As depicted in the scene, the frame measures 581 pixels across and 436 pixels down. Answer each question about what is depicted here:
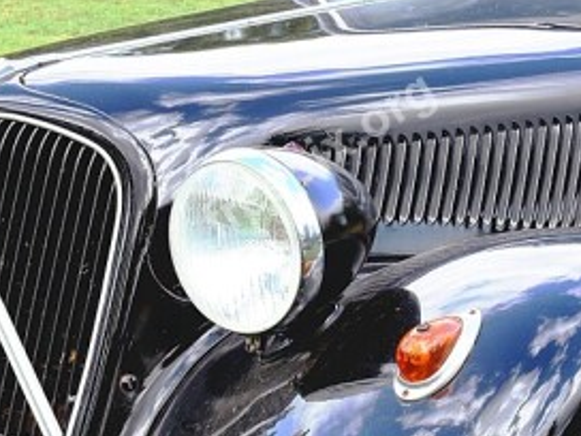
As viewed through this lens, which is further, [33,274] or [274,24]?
[274,24]

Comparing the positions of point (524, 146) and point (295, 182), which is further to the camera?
point (524, 146)

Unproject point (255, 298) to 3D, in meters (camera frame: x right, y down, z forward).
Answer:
(-0.05, 0.11, 2.28)

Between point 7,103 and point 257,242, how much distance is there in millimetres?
575

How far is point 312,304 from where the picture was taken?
2.38 meters

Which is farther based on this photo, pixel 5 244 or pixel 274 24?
pixel 274 24

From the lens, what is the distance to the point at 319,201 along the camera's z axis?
88.6 inches

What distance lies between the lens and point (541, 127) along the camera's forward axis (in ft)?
9.02

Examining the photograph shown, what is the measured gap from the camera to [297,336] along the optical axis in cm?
239

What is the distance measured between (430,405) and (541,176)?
2.26ft

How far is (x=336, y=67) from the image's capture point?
2.73m

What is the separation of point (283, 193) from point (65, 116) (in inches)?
19.6

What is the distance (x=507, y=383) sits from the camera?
2.20 meters

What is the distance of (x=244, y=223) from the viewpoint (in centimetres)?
226

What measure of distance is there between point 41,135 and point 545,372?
873 mm

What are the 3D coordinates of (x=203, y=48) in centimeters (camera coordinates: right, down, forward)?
(-15, -29, 287)

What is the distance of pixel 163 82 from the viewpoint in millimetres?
2608

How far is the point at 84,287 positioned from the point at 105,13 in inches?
457

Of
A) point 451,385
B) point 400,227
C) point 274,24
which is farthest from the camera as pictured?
point 274,24

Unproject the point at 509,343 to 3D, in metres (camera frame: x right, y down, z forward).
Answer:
(0.30, 0.17, 2.24)

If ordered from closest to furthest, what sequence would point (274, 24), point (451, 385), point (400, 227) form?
point (451, 385) < point (400, 227) < point (274, 24)

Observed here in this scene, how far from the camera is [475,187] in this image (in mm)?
2705

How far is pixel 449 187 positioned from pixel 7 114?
2.34ft
